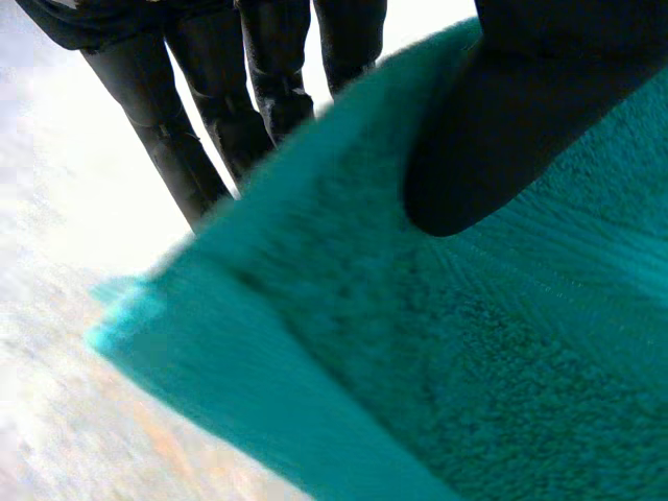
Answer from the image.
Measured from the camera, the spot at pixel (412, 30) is 31.7 inches away.
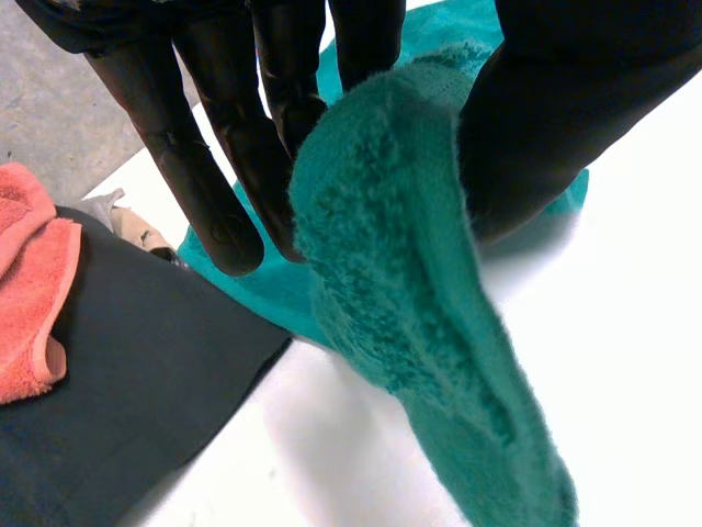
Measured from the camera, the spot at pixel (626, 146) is 11.2 inches away.
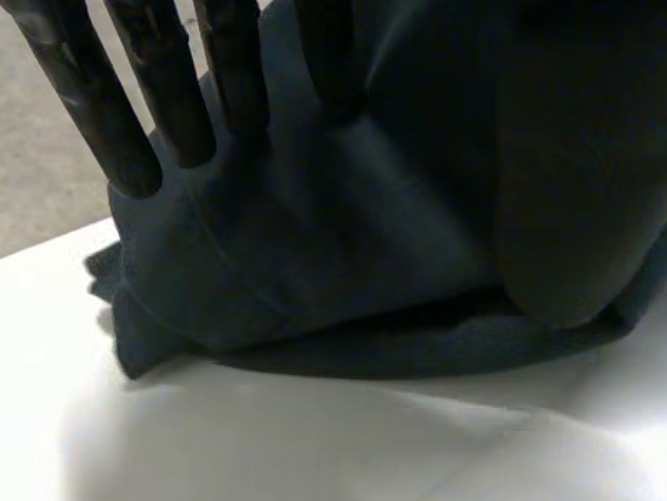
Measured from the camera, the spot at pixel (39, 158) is 21.6 inches away.
